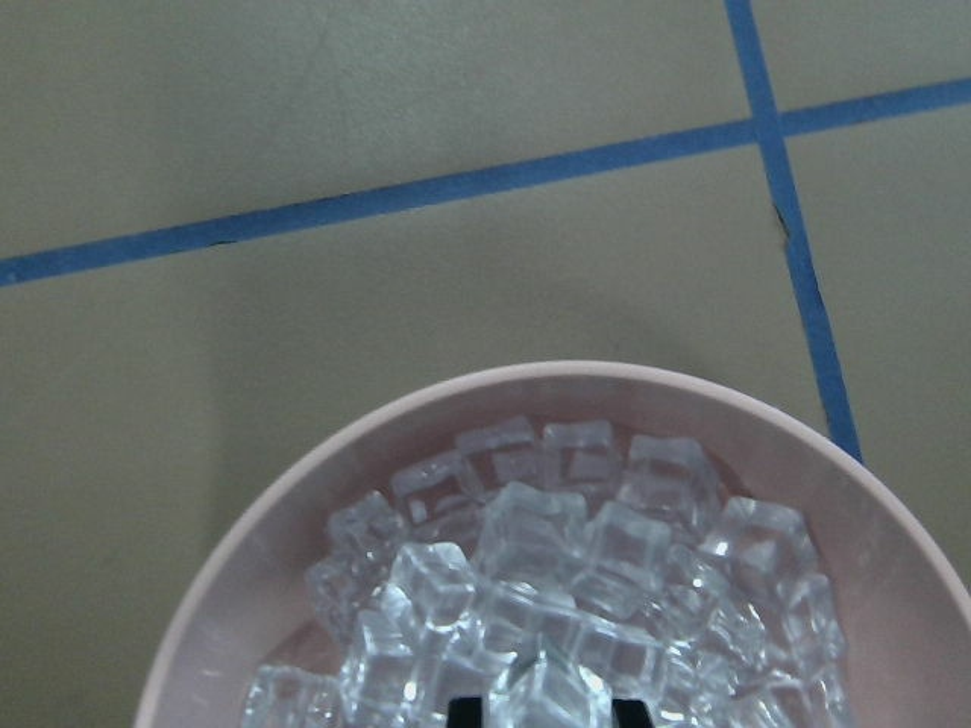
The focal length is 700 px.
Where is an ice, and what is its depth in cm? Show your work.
Pixel: (669, 481)
Edges: (624, 474), (718, 498)
Size in the image = √((718 − 624)² + (498 − 474)²) = 97 px
Actual size ≈ 2.8 cm
Depth = focal length × actual size ÷ size in the image = 700 × 2.8 ÷ 97 = 20.2 cm
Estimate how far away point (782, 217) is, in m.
0.267
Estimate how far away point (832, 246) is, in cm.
26.6
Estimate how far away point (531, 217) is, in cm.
26.4
